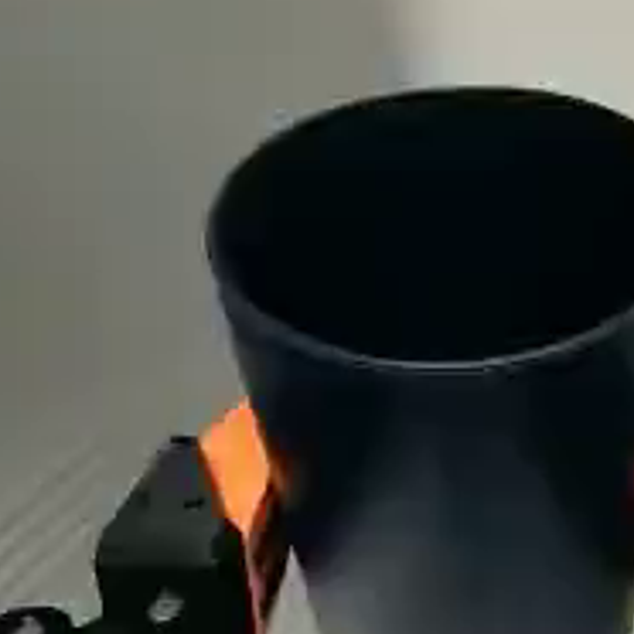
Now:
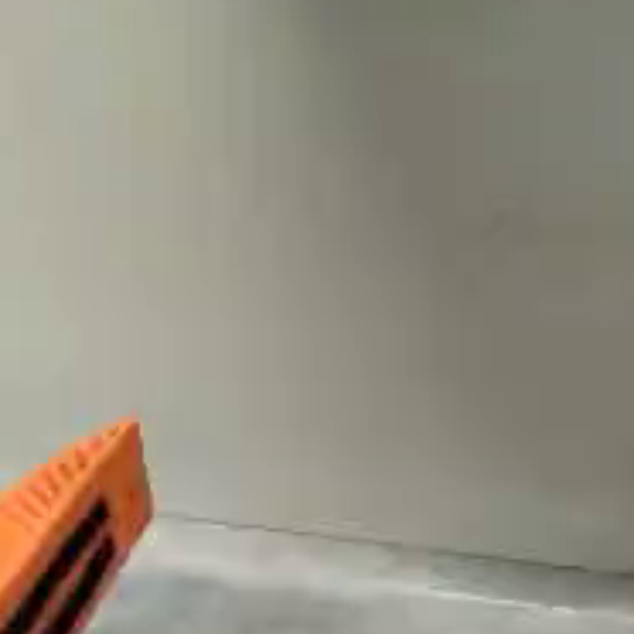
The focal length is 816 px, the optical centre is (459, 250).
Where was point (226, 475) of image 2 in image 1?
out of view
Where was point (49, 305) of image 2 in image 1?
out of view
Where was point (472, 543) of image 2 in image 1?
out of view
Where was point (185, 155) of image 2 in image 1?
out of view
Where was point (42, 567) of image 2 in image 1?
on the gripper
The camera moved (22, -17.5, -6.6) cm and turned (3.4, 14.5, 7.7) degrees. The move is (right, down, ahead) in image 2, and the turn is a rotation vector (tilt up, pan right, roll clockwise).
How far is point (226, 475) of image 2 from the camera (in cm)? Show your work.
Match in image 1: out of view, so can't triangulate
Depth ≈ 44.9 cm
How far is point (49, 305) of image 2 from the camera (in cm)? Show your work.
Match in image 1: out of view, so can't triangulate
Depth ≈ 41.1 cm
